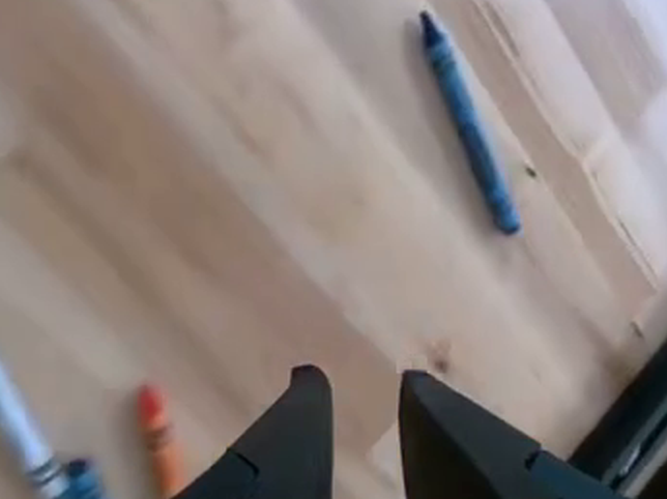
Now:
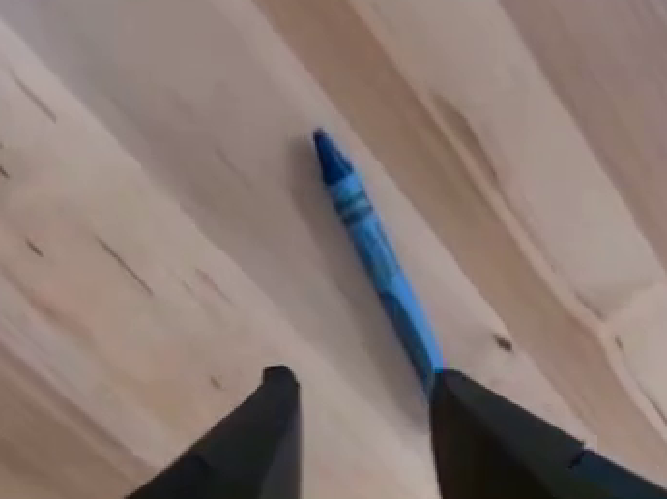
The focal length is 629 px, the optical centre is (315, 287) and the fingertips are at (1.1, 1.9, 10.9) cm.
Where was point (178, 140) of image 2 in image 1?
[338, 14]
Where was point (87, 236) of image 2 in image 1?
[277, 83]
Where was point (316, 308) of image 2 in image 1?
[418, 140]
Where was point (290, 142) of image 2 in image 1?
[404, 18]
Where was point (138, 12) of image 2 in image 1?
out of view
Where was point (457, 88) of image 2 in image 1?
out of view
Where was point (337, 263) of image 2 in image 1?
[430, 106]
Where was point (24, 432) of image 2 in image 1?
[222, 250]
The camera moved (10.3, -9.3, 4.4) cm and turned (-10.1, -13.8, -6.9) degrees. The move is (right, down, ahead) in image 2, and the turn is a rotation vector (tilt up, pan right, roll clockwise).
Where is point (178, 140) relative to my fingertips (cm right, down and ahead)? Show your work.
Same point in image 1: (338, 14)
Lens distortion: small
Corrected for the turn = (338, 14) rotated by (10.1, 13.8, 6.9) degrees = (551, -133)
Disparity in x = 551 - 178 = 373 px
Pixels from centre = 551 - 315 = 236 px
Depth = (focal length · move right - pixels from centre · move ahead) / disparity = (629 · 10.3 - 236 · 4.4) / 373 = (6478.7 - 1038.4) / 373 = 5440.3 / 373 = 14.6 cm
Right of the camera = (x - centre x) · depth / focal length = (178 - 315) · 14.6 / 629 = -3.2 cm
Down from the camera = (y - centre y) · depth / focal length = (140 - 287) · 14.6 / 629 = -3.4 cm
Offset = (right, down, depth) - fingertips = (-3.2, -3.4, 14.6) - (1.1, 1.9, 10.9) = (-4.3, -5.3, 3.7) cm
Between the fingers? no
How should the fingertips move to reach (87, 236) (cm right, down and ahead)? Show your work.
Same point in image 1: (277, 83)
Lens distortion: small
Corrected for the turn = (277, 83) rotated by (10.1, 13.8, 6.9) degrees = (468, -48)
Disparity in x = 468 - 87 = 381 px
Pixels from centre = 468 - 315 = 153 px
Depth = (focal length · move right - pixels from centre · move ahead) / disparity = (629 · 10.3 - 153 · 4.4) / 381 = (6478.7 - 673.2) / 381 = 5805.5 / 381 = 15.2 cm
Right of the camera = (x - centre x) · depth / focal length = (87 - 315) · 15.2 / 629 = -5.5 cm
Down from the camera = (y - centre y) · depth / focal length = (236 - 287) · 15.2 / 629 = -1.2 cm
Offset = (right, down, depth) - fingertips = (-5.5, -1.2, 15.2) - (1.1, 1.9, 10.9) = (-6.6, -3.1, 4.3) cm
Between the fingers? no
